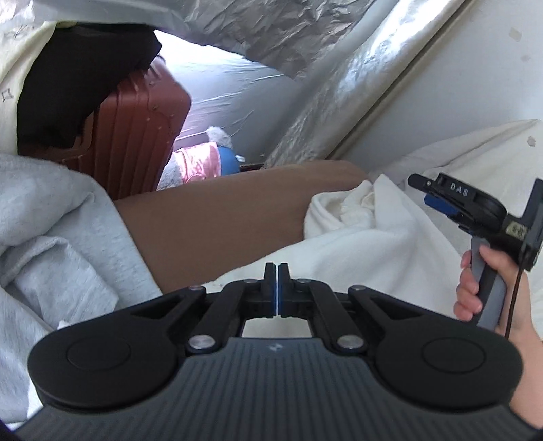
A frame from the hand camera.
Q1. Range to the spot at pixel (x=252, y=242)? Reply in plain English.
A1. Approximately 24.3 cm.

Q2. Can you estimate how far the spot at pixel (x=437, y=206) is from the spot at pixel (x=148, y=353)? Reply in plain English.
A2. It comes to 29.6 cm.

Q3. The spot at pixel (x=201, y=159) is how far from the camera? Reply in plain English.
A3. Looks like 65.4 cm.

